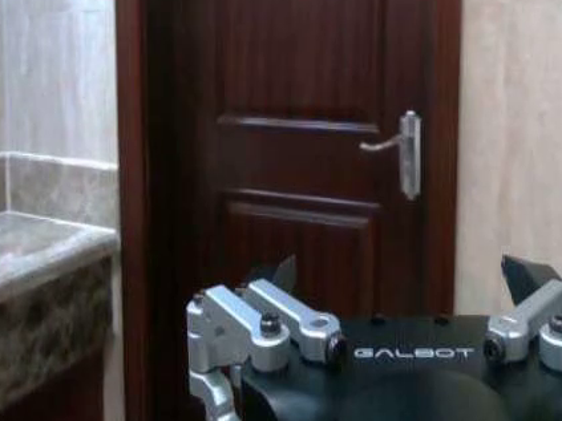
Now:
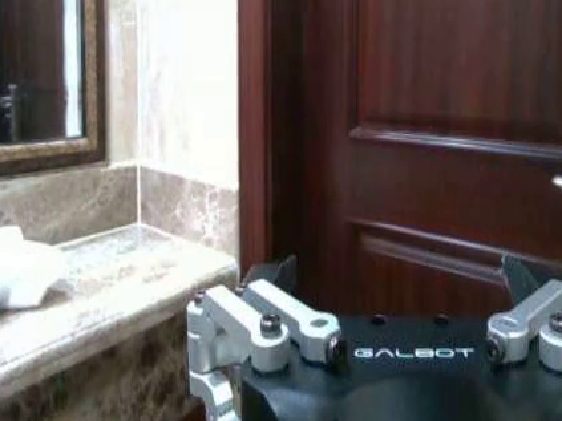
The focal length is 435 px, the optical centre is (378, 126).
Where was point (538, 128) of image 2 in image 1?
[353, 111]
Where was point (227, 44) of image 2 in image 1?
[104, 46]
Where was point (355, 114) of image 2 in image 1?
[221, 105]
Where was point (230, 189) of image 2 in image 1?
[110, 170]
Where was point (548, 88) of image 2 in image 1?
[358, 83]
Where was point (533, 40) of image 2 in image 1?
[348, 50]
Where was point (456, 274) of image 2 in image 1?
[300, 221]
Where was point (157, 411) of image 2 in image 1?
[44, 361]
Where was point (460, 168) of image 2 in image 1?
[301, 142]
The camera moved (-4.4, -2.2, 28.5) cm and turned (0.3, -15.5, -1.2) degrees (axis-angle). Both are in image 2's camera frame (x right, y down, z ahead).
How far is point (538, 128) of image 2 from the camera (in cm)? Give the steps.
Match in image 1: (353, 111)
Lens distortion: small
With the camera's turn undone = (353, 111) rotated by (-0.3, 15.5, 1.2) degrees = (472, 114)
Disparity in x = 472 - 538 = -66 px
Pixels from centre = 472 - 378 = 94 px
Depth = (focal length × move right - pixels from centre × move ahead) / disparity = (435 × (-4.4) - 94 × 28.5) / (-66) = (-1914 - 2679) / (-66) = -4593 / (-66) = 69.6 cm
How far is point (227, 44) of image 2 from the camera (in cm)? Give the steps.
Match in image 1: (104, 46)
Lens distortion: small, but non-square pixels can throw off triangulation
Depth by eye ≈ 91.9 cm
